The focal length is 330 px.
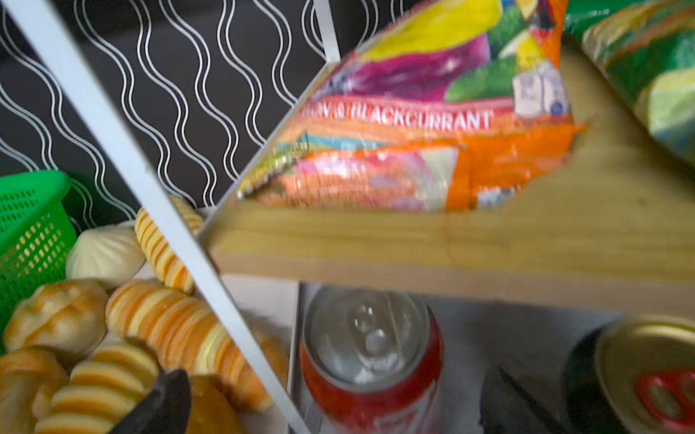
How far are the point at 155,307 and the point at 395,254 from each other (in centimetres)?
25.3

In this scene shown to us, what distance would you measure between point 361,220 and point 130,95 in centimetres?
33.5

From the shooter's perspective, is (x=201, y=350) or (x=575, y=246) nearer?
(x=575, y=246)

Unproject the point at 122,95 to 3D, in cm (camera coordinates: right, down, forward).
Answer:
(-23.4, -11.9, 32.8)

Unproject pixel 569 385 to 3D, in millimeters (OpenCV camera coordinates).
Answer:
(83, 59, 129)

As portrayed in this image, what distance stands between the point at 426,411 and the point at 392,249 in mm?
76

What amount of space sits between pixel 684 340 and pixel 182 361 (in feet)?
0.908

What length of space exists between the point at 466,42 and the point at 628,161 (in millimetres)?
68

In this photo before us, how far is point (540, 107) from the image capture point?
0.319 ft

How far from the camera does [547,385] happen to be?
0.221 metres

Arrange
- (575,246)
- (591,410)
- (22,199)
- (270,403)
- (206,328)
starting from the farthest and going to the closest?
(22,199), (206,328), (270,403), (591,410), (575,246)

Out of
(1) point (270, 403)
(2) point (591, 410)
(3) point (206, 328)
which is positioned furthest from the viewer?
(3) point (206, 328)

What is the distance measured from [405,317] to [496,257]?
55mm

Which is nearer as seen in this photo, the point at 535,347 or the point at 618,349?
the point at 618,349

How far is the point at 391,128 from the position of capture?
0.102 metres

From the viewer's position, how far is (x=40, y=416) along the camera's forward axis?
22.3cm

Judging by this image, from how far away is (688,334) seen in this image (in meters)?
0.119

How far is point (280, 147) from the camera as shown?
0.114 metres

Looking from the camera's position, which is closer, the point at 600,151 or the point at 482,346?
the point at 600,151

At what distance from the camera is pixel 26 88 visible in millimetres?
320

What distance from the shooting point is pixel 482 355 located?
0.791 ft

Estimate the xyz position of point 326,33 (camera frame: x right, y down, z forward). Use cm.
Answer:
(-1.7, -13.9, 25.6)

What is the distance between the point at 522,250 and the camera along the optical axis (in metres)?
0.098
